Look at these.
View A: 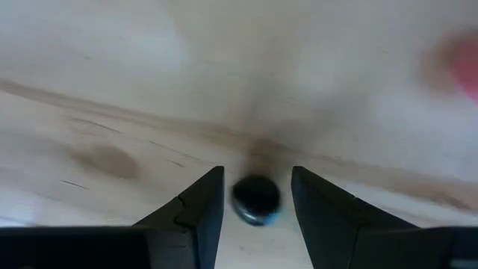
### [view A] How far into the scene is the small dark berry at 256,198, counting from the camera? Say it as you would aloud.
twelve centimetres

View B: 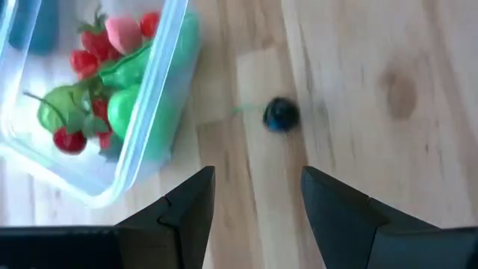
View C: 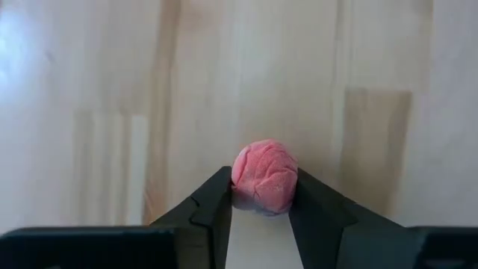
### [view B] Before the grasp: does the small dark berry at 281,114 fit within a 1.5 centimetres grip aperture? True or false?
false

